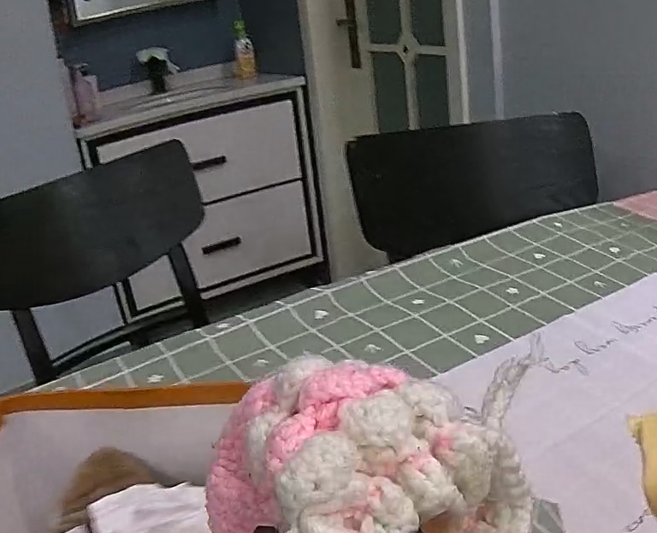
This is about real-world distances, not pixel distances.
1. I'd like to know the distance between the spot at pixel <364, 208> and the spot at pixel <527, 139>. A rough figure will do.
25 centimeters
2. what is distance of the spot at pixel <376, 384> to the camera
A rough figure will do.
15 centimeters
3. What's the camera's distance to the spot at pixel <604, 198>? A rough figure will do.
117 centimeters
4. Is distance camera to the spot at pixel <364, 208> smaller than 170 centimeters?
yes
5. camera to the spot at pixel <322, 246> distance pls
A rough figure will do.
232 centimeters
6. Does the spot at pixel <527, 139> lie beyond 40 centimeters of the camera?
yes
